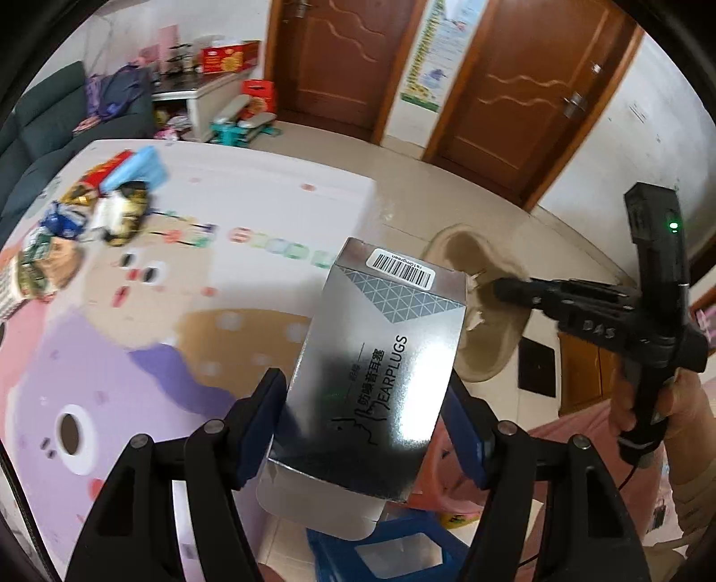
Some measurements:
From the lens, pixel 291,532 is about 0.6m away.
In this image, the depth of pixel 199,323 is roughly 0.2m.
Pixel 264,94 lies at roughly 1.3m from the camera.
